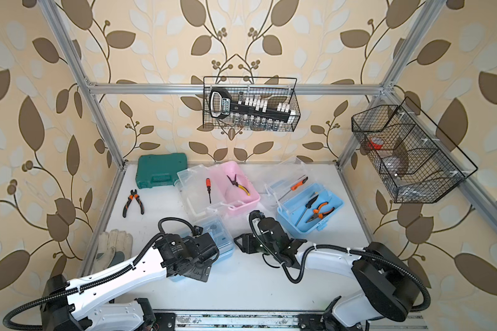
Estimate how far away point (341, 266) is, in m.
0.516
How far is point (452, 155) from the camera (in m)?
0.670
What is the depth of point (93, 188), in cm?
101.2
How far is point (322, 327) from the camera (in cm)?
74.0
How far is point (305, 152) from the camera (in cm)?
120.6
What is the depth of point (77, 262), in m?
0.929
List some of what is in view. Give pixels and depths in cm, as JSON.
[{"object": "green plastic tool case", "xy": [152, 169], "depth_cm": 114.4}, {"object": "black yellow long screwdriver", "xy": [308, 205], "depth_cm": 104.1}, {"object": "red tape roll", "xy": [376, 143], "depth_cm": 82.0}, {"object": "orange black needle-nose pliers", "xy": [315, 213], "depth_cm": 101.3}, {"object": "orange handled flat screwdriver", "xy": [299, 184], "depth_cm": 100.4}, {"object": "black socket wrench set", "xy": [248, 114], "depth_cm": 88.2}]
